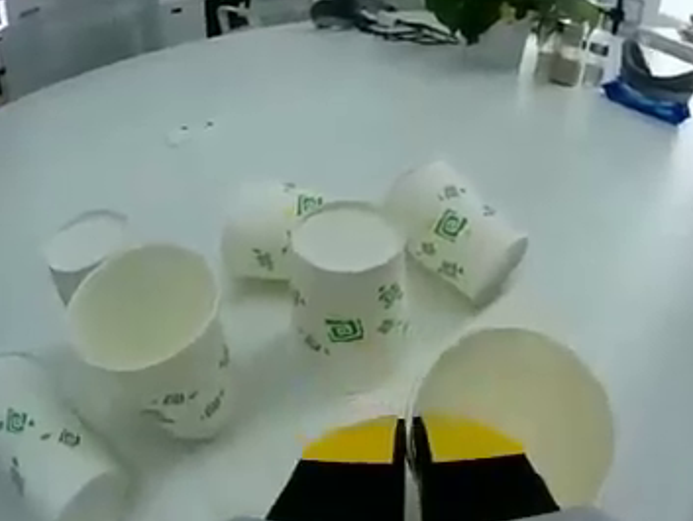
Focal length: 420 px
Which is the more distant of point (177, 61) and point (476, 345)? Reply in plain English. Point (177, 61), I'd say.
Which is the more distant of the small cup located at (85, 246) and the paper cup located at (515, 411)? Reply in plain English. The small cup, I'd say.
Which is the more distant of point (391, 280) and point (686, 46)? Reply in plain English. Point (686, 46), I'd say.
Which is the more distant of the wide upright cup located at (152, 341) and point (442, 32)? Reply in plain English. Point (442, 32), I'd say.
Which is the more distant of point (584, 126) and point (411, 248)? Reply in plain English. Point (584, 126), I'd say.
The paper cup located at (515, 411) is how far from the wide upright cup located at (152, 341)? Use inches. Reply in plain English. They're about 5.8 inches apart.
